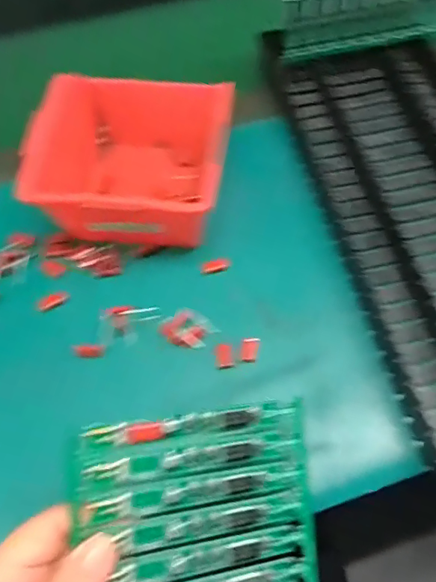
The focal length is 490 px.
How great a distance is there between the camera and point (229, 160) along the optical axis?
15.64 inches

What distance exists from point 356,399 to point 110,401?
16.0cm

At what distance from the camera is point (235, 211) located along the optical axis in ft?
1.250

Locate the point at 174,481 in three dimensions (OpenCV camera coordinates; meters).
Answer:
(-0.021, 0.095, 0.243)

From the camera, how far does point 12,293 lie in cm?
35.1

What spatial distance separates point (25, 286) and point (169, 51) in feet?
0.907

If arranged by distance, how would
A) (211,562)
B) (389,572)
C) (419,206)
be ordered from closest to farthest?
(211,562) < (419,206) < (389,572)

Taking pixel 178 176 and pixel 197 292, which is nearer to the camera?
pixel 197 292

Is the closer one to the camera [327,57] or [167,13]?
[327,57]

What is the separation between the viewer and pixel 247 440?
255 millimetres

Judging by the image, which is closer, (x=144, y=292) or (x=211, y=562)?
(x=211, y=562)

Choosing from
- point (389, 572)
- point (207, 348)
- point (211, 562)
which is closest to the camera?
point (211, 562)

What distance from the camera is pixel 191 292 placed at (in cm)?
34.4

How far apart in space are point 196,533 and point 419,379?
0.170 meters

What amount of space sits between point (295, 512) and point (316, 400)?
0.074m

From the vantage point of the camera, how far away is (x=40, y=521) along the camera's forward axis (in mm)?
232

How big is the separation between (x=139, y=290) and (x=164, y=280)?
0.018 meters

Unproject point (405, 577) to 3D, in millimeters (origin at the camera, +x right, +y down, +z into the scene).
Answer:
(318, 487, 792)

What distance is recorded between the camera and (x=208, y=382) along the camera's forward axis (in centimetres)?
32.0

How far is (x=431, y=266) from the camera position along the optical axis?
0.342 meters

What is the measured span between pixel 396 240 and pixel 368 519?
0.686 metres

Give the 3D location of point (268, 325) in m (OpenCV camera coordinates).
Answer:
(0.035, 0.024, 0.335)

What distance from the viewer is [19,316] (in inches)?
13.66
